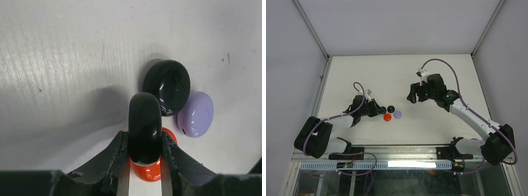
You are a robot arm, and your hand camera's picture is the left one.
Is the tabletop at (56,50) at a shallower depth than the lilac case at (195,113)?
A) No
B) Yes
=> B
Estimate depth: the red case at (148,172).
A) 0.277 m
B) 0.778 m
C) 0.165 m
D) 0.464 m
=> C
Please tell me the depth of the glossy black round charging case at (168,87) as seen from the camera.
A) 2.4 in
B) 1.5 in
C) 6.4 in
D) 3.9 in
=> C
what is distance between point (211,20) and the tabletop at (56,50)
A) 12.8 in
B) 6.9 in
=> B
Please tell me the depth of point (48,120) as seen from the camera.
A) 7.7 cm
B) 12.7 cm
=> B
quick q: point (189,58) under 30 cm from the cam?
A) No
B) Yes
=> B
